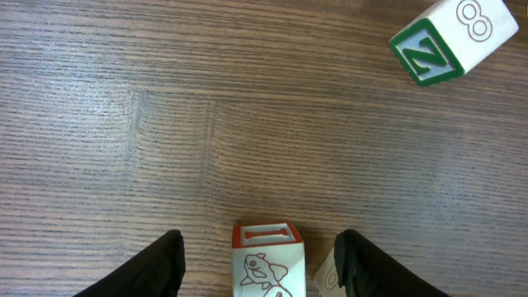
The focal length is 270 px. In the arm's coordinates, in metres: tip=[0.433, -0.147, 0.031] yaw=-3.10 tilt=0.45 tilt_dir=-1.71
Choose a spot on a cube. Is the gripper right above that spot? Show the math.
Cube: pixel (463, 28)
Where the gripper would land: (256, 214)
Gap right in the picture ≈ 0.085 m
Gap up in the picture ≈ 0.086 m
Picture right, in the arm's axes = (cos(yaw), sin(yaw)) = (cos(-3.10), sin(-3.10)) = (-0.999, -0.042)
Picture up, in the arm's axes = (-sin(yaw), cos(yaw)) = (0.042, -0.999)
Move = gap right × picture right + gap up × picture up = 0.085 × (-0.999, -0.042) + 0.086 × (0.042, -0.999) = (-0.081, -0.089) m
New position = tip + move = (0.433, -0.147) + (-0.081, -0.089) = (0.352, -0.236) m
Distance to move = √((-0.081)² + (-0.089)²) = 0.120 m
Lined up (within 0.02 m)? 0.120 ≥ 0.02, so no
